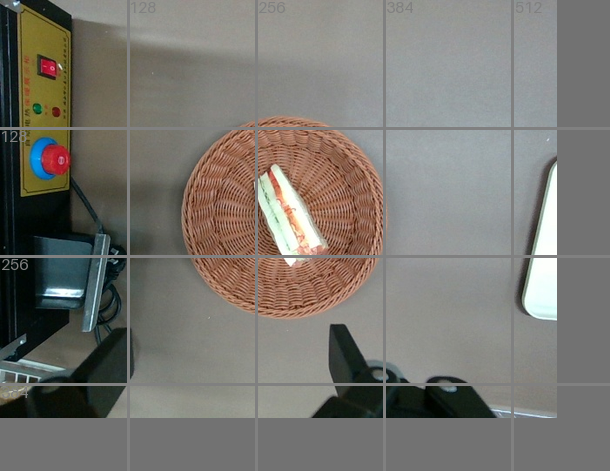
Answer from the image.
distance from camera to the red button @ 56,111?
47.5 cm
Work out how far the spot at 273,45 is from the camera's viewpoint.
49.4 cm
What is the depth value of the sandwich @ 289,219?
43.6 cm
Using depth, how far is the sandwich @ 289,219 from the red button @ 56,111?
36.5 cm
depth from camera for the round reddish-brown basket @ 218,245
53.1 cm
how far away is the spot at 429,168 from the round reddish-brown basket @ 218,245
34.7 cm
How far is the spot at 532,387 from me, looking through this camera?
57.3 cm
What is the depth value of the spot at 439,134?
50.8 cm
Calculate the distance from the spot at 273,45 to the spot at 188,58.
12.9 cm
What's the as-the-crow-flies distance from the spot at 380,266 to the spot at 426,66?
31.1 cm
